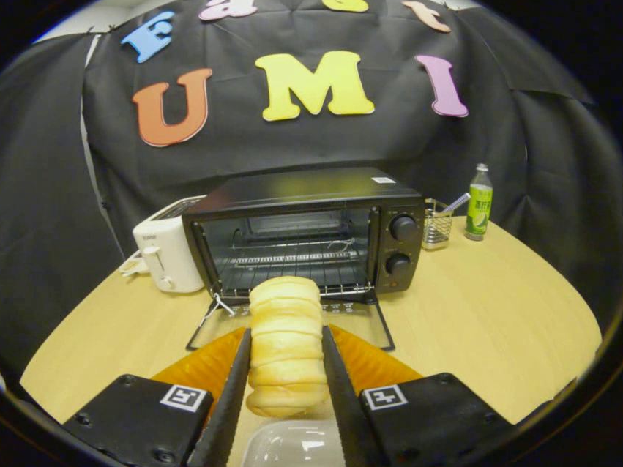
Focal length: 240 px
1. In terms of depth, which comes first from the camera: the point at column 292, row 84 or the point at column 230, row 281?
the point at column 230, row 281
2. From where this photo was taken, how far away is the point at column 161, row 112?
581 millimeters
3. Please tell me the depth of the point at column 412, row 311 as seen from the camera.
317 millimeters
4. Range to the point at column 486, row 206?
446 millimeters
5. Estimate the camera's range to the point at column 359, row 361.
97 millimeters
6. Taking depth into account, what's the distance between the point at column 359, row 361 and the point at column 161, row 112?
887 millimeters
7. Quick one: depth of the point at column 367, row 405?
56 millimeters
